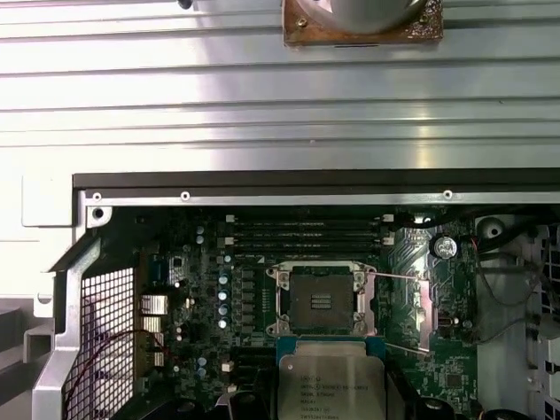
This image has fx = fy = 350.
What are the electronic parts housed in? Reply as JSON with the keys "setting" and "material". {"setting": "open computer case", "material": "metal"}
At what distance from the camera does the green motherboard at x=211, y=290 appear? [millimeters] ~332 millimetres
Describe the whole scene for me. A wrist or gripper camera looks down into an open metal computer case with a circuit board full of small components inside. A processor chip is near the bottom edge, just below an open socket that has a row of memory slots above it. A ridged silver metal surface fills the top of the view, with a round metallic part on a copper-coloured base resting on it.
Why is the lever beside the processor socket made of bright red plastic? The lever beside the socket is not red plastic; it is thin, silvery metal.
